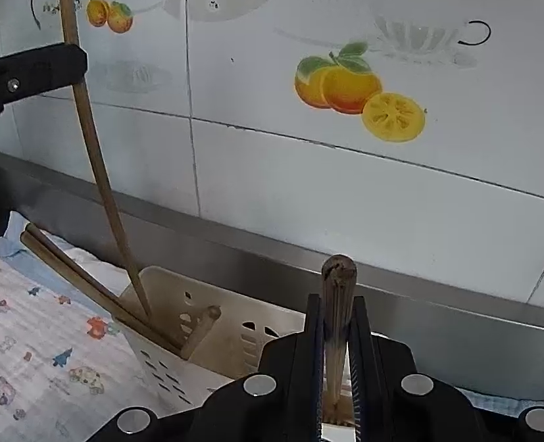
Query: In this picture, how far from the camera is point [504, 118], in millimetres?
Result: 236 millimetres
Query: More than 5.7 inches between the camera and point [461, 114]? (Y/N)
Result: Y
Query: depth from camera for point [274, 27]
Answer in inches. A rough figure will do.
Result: 11 inches
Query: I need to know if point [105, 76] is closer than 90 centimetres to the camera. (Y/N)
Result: Y
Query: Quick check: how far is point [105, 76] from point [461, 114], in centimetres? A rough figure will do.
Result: 33 centimetres
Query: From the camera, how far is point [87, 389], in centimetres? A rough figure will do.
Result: 37 centimetres
